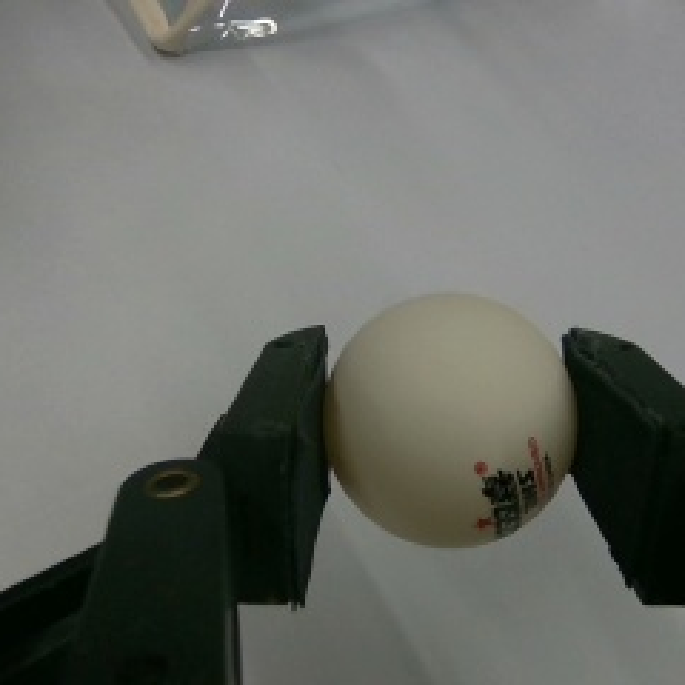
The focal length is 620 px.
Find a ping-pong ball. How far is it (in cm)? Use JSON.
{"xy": [449, 392], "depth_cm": 7.1}
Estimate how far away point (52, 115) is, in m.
0.203
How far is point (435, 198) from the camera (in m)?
0.216
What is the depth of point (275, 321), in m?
0.181
